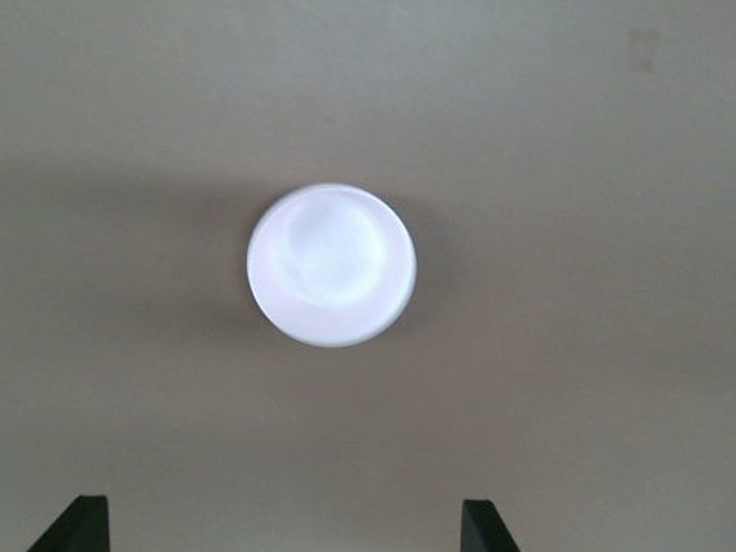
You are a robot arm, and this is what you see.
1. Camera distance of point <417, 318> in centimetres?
49.6 cm
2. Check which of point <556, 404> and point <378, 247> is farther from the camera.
Point <556, 404>
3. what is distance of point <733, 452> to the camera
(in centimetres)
57.9 cm
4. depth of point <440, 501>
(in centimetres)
55.5 cm
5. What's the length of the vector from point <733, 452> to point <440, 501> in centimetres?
27.9 cm
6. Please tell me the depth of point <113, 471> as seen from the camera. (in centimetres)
50.3 cm
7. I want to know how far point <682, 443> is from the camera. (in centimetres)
56.8 cm
